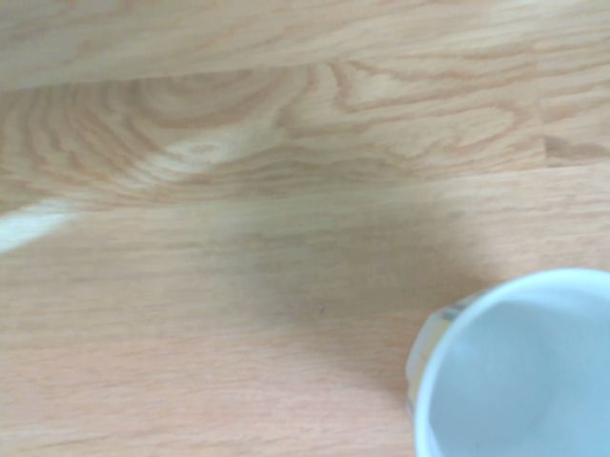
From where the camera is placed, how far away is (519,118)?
224 millimetres

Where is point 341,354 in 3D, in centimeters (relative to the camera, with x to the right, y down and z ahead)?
(1.3, 4.9, 21.7)

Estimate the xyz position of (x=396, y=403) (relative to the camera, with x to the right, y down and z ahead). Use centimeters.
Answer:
(3.4, 6.7, 21.6)

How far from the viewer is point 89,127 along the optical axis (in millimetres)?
221

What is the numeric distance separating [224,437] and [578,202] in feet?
0.525

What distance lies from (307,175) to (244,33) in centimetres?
6.0

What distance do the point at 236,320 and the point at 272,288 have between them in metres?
0.018

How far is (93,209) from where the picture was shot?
0.720 ft

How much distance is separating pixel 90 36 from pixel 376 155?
0.118 meters

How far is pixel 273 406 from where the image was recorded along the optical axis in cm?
21.5

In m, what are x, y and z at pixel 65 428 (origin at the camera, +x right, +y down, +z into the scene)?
(-0.089, 0.076, 0.215)

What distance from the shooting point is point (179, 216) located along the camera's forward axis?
219 millimetres

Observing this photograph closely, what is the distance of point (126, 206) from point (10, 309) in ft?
0.189

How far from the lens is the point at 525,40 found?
0.737 ft

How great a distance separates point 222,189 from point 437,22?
105 millimetres

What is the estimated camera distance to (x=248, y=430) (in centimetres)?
21.5

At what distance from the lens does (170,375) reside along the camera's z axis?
216 millimetres

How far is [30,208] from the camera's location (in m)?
0.220
